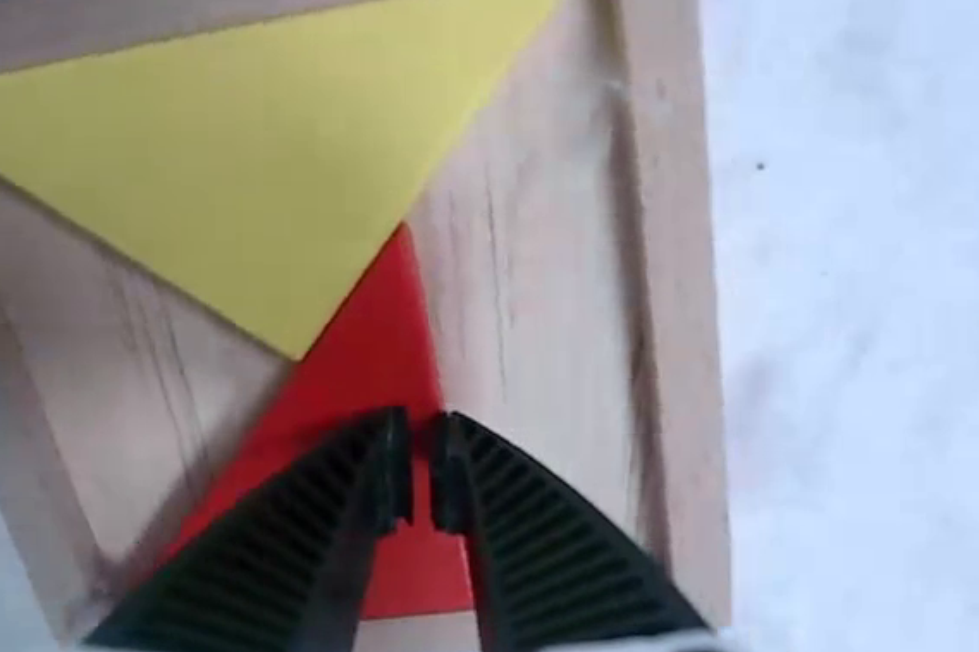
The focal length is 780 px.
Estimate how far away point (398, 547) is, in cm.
14.3
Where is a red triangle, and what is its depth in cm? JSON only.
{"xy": [377, 358], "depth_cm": 13.4}
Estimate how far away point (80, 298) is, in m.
0.140
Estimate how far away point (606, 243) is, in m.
0.133
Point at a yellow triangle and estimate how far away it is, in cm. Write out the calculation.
Location: (258, 171)
Endpoints: (230, 29), (294, 358)
Apparent size = √((294 - 230)² + (358 - 29)²) = 335 px
Actual size ≈ 5.4 cm
Depth = focal length × actual size / apparent size = 780 × 5.4 / 335 = 12.6 cm
